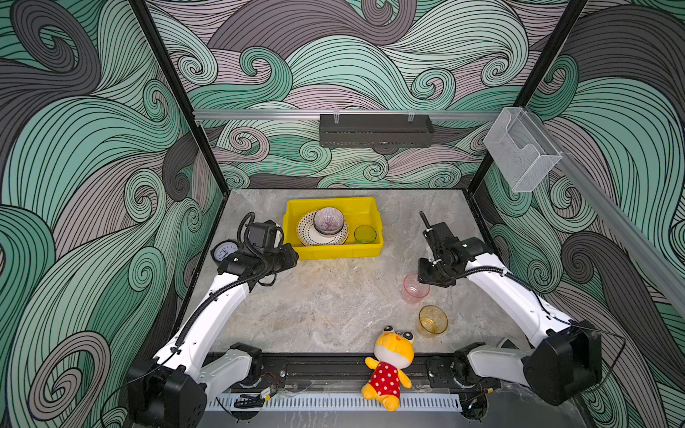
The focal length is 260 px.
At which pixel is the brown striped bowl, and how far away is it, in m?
(327, 220), 1.025 m
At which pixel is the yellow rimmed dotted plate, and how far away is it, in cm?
(307, 234), 102.7 cm
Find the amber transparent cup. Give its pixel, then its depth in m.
(433, 322), 0.835 m
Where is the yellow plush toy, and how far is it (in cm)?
(394, 352), 72.1 cm
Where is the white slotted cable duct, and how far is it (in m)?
(436, 402), 0.710 m
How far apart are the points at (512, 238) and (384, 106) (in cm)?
70.4
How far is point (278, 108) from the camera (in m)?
0.963
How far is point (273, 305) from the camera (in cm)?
88.7
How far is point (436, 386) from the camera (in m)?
0.725
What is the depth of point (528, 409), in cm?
70.1
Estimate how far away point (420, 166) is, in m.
1.179
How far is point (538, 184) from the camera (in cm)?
82.4
